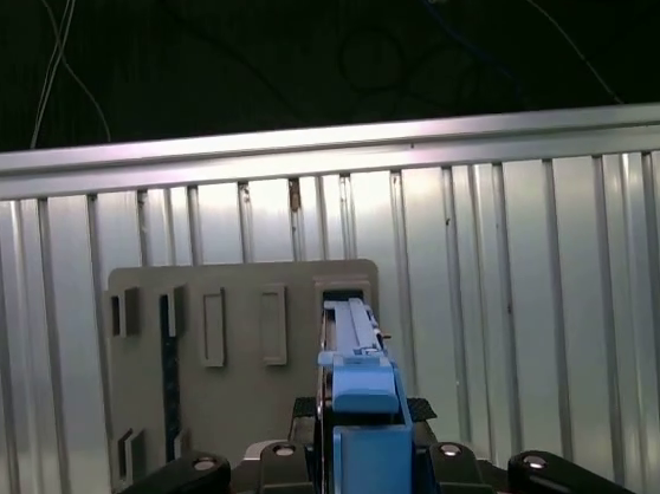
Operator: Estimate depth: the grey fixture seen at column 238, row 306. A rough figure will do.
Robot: 14 inches
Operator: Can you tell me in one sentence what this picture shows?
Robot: A gripper with a light blue part between its black jaws is held over a flat grey plate with raised tabs and slots, lying on a ridged silvery surface.
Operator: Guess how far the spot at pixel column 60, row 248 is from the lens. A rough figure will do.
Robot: 14 inches
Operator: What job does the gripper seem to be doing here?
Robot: It seems to be placing a blue part into, or taking it out of, a slot in the grey plate.
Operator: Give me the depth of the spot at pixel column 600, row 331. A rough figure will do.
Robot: 15 inches
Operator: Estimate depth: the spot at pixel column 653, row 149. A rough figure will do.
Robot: 14 inches
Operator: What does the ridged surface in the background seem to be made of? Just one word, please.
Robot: Metal
